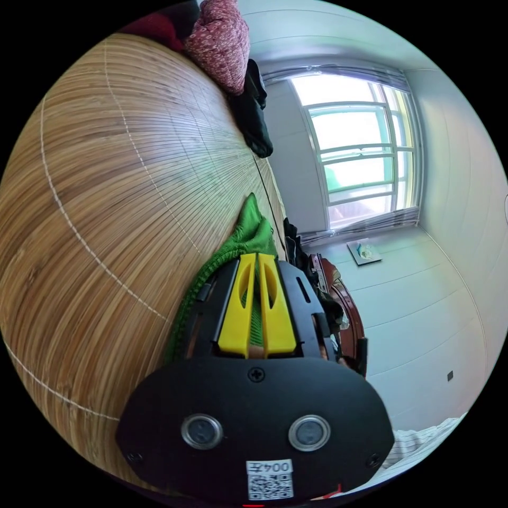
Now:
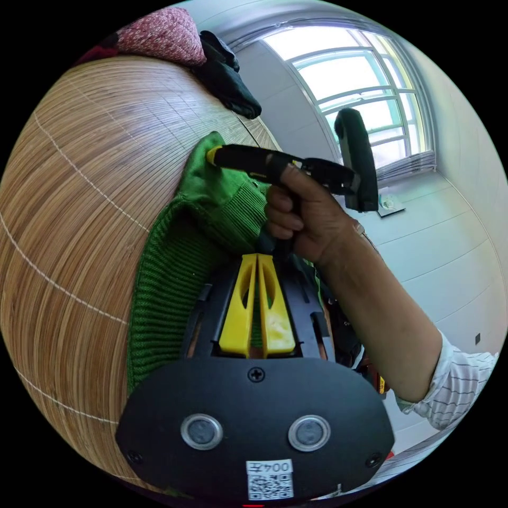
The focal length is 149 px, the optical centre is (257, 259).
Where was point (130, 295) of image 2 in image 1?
[177, 297]
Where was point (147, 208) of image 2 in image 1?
[194, 226]
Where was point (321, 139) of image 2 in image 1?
[316, 187]
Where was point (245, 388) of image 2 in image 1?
on the gripper
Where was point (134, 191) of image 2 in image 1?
[187, 207]
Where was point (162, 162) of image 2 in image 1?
[205, 188]
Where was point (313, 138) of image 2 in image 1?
[308, 185]
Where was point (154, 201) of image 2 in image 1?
[199, 221]
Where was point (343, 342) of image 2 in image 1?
hidden
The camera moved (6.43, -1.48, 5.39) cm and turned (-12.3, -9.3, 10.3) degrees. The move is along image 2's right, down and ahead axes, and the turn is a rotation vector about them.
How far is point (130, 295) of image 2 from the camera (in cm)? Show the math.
Match in image 1: (177, 297)
Lens distortion: too large to triangulate
Depth by eye ≈ 11.0 cm
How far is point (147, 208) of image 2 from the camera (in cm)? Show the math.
Match in image 1: (194, 226)
Lens distortion: too large to triangulate
Depth by eye ≈ 14.4 cm
